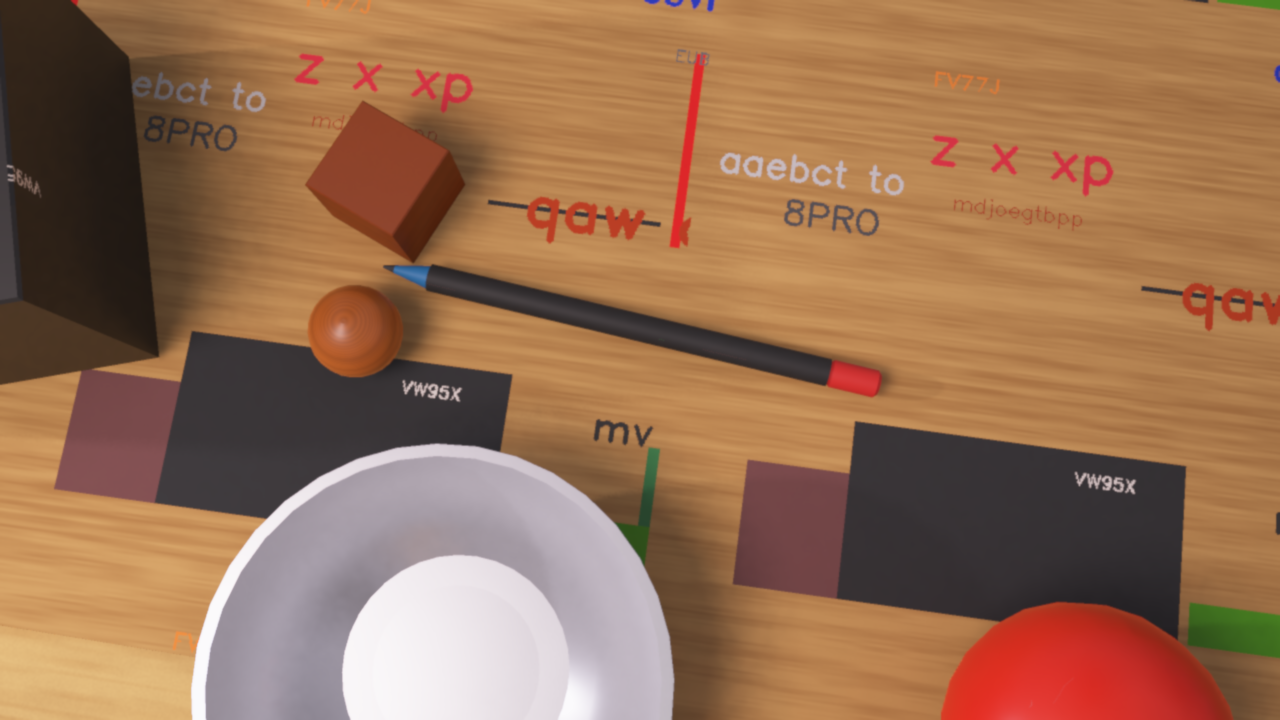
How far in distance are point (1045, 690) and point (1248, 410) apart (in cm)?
12.4

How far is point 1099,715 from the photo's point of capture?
24.2 cm

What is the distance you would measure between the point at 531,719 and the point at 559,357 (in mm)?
101

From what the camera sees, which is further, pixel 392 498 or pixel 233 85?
pixel 233 85

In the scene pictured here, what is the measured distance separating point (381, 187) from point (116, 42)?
0.11 metres

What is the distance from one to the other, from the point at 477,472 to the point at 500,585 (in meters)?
0.04

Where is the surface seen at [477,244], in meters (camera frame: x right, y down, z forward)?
(-0.049, -0.035, 0.325)

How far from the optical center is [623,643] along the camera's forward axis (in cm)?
28.6

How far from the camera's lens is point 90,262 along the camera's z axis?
0.936ft

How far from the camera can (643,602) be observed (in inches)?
10.72

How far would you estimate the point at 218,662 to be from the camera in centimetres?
27.1

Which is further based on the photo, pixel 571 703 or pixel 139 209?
pixel 139 209

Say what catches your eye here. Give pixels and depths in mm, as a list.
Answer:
- pen (643,328): 313 mm
- cube (387,181): 299 mm

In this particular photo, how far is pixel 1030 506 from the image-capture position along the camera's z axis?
0.31m

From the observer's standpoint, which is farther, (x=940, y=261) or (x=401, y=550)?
(x=940, y=261)

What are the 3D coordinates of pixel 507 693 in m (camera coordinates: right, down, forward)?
(-0.036, 0.091, 0.298)

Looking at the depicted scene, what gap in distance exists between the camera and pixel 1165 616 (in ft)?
1.00

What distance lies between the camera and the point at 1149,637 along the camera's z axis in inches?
10.09
